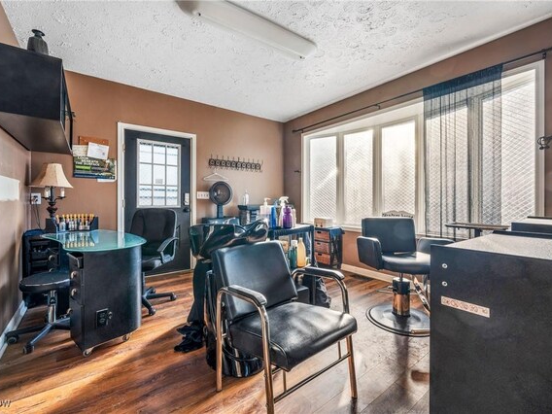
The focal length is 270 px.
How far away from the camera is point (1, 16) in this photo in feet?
6.82

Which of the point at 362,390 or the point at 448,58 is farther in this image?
the point at 448,58

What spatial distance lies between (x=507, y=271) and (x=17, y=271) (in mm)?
3570

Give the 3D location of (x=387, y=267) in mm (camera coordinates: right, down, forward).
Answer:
(985, 541, 2460)

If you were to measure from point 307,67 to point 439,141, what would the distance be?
1667 millimetres

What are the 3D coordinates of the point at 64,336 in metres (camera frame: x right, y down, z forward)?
(-1.71, 1.05, 2.15)

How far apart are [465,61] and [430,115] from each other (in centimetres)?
58

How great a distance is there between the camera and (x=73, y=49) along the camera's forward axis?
2.71 meters

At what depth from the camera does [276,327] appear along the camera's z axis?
1338mm

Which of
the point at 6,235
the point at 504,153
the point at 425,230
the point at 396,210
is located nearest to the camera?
the point at 6,235

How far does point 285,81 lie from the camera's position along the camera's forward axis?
3.53 metres

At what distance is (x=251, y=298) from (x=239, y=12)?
2218 mm

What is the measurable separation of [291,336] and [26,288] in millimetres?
1969

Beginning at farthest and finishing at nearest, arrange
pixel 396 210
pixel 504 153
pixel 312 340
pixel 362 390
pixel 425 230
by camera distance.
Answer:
1. pixel 396 210
2. pixel 425 230
3. pixel 504 153
4. pixel 362 390
5. pixel 312 340

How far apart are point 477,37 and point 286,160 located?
10.4 feet

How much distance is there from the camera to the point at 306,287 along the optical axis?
2079 millimetres

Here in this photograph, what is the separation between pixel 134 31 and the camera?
8.04ft

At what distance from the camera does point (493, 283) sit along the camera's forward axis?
83cm

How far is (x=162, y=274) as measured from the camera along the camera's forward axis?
12.7 feet

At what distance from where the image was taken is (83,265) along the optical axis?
1.81 meters

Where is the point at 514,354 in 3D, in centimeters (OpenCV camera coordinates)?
(68, 42, 80)

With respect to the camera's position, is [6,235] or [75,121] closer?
[6,235]

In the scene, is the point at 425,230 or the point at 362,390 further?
the point at 425,230
